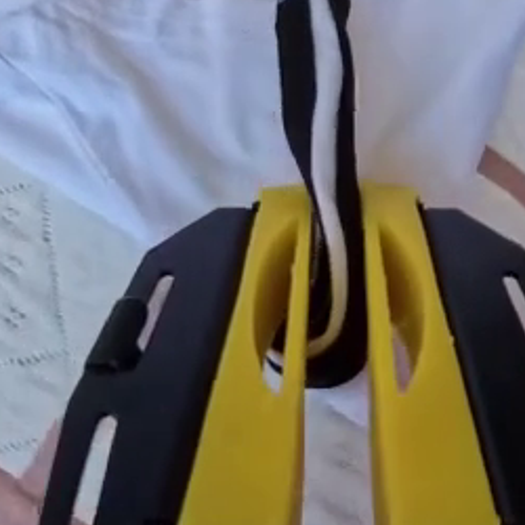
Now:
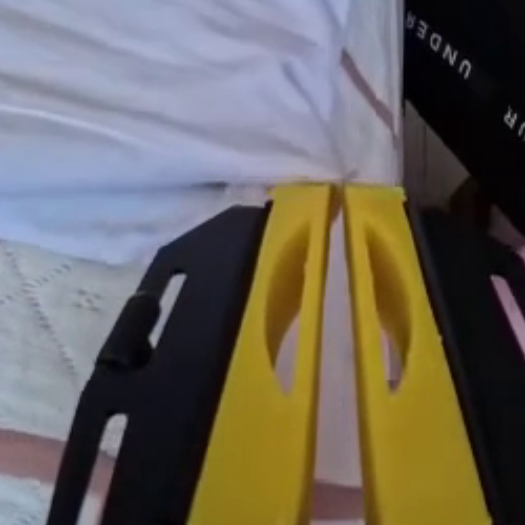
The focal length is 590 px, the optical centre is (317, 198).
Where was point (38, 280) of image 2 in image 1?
hidden
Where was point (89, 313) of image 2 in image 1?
hidden
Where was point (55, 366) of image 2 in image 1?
hidden
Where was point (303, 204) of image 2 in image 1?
moved
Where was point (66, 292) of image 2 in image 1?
hidden
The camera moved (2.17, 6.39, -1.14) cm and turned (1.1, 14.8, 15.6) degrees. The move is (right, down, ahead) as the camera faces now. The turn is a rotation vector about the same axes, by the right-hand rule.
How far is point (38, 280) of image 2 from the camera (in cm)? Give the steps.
Same point in image 1: hidden, so can't triangulate
Estimated depth ≈ 18.5 cm
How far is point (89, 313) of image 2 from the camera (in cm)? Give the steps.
Same point in image 1: hidden, so can't triangulate
Estimated depth ≈ 18.6 cm
